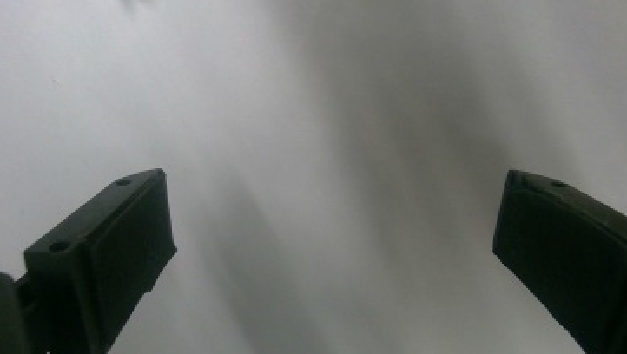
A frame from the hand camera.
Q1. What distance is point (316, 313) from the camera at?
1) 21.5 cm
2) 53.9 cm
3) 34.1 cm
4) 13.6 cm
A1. 4) 13.6 cm

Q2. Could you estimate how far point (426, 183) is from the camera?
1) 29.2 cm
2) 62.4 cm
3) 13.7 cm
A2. 3) 13.7 cm

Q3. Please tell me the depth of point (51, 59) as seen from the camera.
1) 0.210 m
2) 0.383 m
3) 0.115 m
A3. 3) 0.115 m

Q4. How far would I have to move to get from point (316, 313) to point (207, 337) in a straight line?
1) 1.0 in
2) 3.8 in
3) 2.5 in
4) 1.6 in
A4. 4) 1.6 in

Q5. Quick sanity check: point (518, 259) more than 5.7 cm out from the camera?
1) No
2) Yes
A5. 2) Yes

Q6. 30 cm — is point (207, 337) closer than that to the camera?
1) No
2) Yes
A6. 2) Yes

